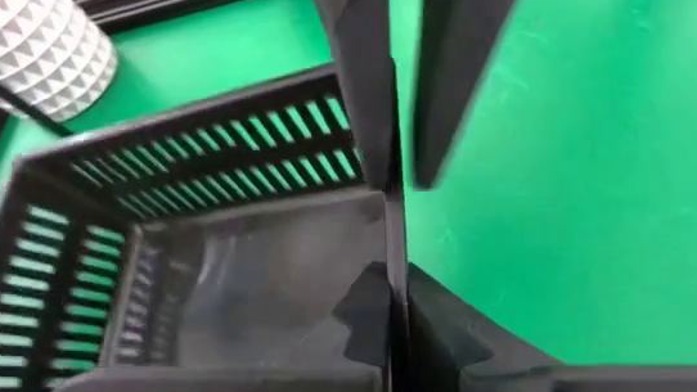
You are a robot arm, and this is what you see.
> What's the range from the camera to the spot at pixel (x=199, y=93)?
Measured from the camera, the spot at pixel (x=199, y=93) is 0.420 metres away.
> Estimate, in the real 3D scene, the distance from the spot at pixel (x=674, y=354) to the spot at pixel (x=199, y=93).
The vector from the spot at pixel (x=674, y=354) to the spot at pixel (x=199, y=93) has a length of 0.425 metres.
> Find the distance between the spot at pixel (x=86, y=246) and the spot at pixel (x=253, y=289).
The real-world distance between the spot at pixel (x=86, y=246) and the spot at pixel (x=253, y=289) is approximately 0.085 metres.
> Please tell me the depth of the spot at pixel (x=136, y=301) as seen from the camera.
The spot at pixel (x=136, y=301) is at a depth of 0.195 metres.
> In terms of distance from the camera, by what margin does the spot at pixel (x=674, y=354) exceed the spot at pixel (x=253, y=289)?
Seen from the camera, the spot at pixel (x=674, y=354) lies further off than the spot at pixel (x=253, y=289) by about 0.041 metres.
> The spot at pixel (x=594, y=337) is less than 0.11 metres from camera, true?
No
